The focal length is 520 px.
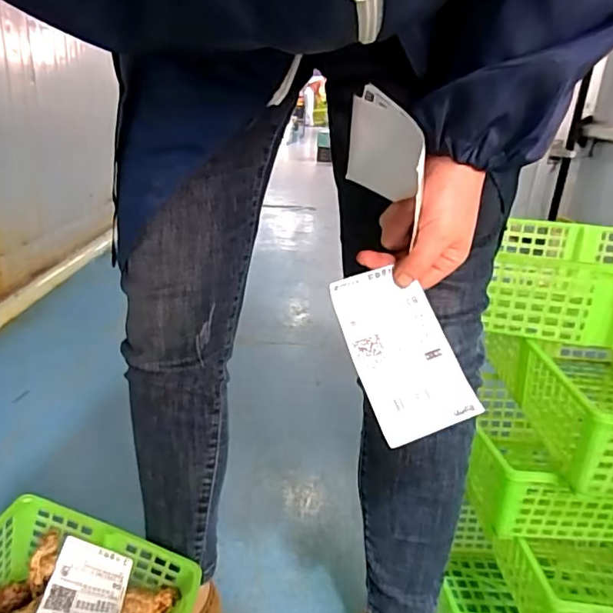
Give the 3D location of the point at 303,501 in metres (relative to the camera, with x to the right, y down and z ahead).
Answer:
(-0.014, 0.348, 0.944)

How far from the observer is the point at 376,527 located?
0.59 meters

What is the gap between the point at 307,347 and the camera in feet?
5.80

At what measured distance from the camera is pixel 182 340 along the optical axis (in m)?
0.49

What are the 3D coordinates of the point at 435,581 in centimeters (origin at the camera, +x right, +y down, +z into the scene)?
(13.4, 29.8, 59.3)

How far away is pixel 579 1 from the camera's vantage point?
0.36 m

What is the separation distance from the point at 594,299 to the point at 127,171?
20.07 inches

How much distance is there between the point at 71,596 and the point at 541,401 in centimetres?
53.9

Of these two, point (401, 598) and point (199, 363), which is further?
point (401, 598)

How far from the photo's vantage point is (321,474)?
1.00 meters

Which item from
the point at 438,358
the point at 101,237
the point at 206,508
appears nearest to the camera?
the point at 438,358

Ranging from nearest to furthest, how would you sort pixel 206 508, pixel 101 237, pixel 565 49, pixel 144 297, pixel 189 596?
pixel 565 49 → pixel 144 297 → pixel 189 596 → pixel 206 508 → pixel 101 237

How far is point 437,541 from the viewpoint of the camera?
579 mm

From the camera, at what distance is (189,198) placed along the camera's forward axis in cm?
47.5

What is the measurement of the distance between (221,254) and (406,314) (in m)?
0.18

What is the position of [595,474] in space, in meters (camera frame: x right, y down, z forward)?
(0.267, 0.159, 0.538)

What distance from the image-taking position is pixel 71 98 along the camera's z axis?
2.28 m

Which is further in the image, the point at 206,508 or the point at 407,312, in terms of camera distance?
the point at 206,508

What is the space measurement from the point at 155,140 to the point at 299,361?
1339 mm

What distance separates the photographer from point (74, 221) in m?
2.25

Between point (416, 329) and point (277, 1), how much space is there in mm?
271

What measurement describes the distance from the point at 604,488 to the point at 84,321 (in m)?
2.23

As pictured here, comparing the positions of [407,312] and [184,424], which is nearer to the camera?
[407,312]
